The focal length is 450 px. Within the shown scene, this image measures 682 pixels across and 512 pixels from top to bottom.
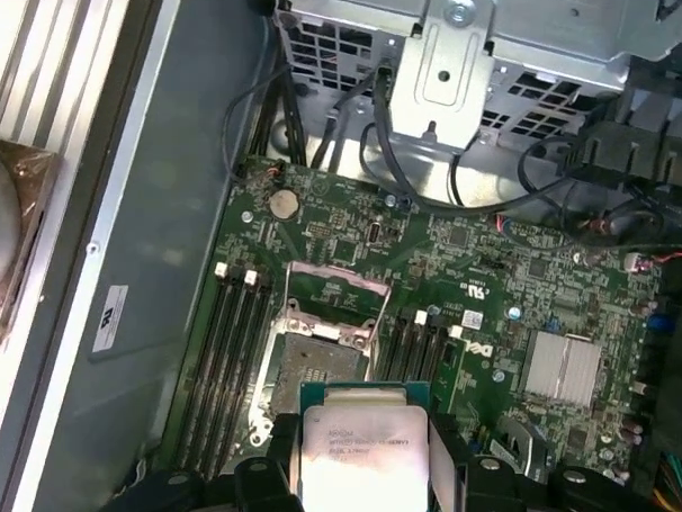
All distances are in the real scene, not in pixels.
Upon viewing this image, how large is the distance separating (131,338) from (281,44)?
0.665 ft

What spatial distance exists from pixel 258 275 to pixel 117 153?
0.145 metres

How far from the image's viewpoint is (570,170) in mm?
255

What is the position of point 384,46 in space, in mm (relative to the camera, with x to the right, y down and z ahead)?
(25, -119, 253)

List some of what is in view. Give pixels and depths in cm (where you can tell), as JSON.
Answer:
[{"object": "round coin battery", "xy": [283, 203], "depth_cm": 30.8}, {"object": "cpu cover", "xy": [365, 284]}]

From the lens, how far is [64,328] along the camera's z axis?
0.160 meters

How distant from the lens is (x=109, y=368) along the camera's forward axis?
210 mm

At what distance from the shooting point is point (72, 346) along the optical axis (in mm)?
160

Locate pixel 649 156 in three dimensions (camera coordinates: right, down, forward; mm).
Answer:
(165, -53, 237)

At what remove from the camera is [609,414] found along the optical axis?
0.977 feet

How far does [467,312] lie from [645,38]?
0.180m

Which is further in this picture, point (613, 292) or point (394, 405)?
point (613, 292)

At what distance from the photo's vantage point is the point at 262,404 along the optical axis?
301mm

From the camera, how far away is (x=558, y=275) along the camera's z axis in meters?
0.307

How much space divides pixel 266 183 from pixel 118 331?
0.478 ft

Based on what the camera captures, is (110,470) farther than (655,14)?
Yes

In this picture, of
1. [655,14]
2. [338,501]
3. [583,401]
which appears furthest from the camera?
[583,401]

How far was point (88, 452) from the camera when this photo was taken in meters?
0.214
